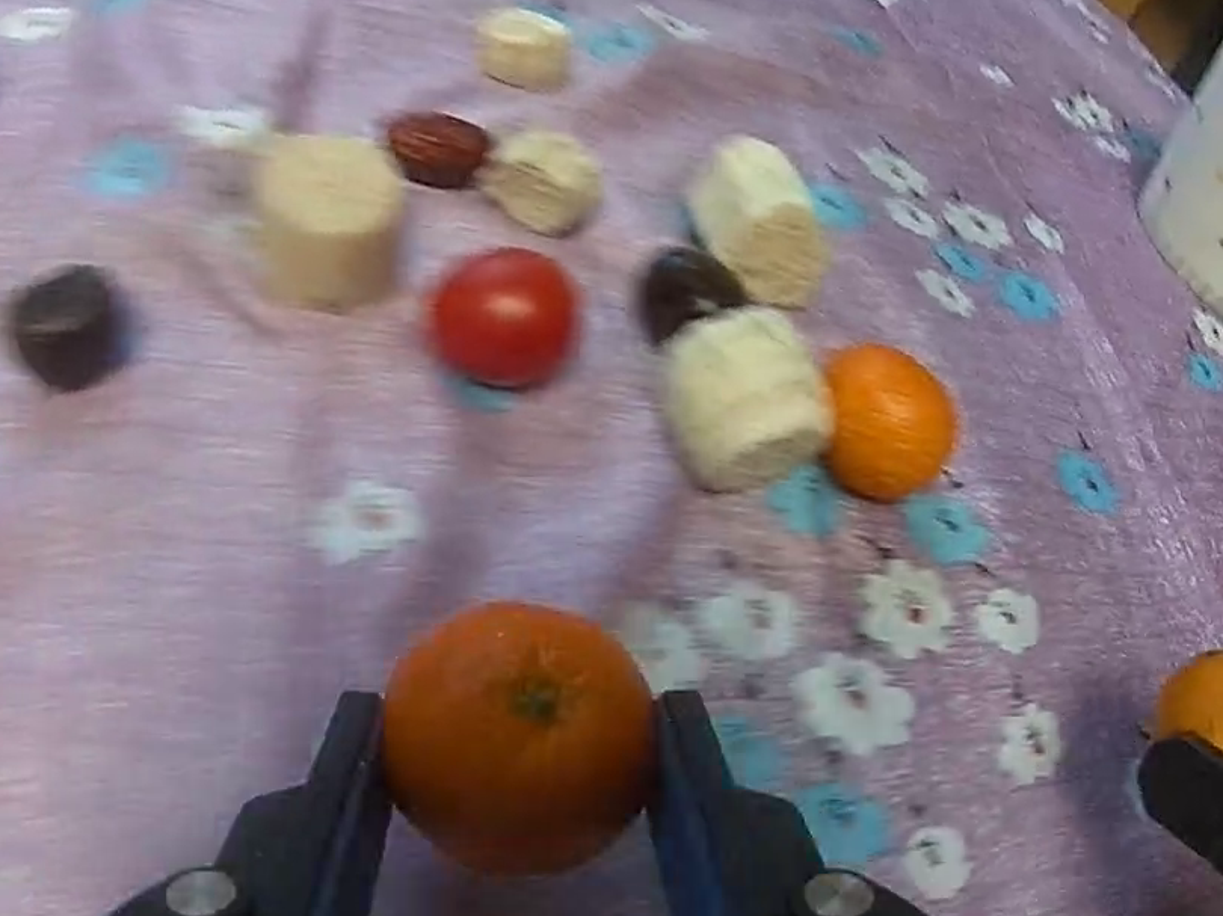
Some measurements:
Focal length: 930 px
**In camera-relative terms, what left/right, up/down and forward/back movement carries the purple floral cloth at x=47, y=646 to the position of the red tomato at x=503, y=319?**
80 mm to the right; 61 mm up; 36 mm forward.

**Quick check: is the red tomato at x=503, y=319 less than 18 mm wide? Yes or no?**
No.

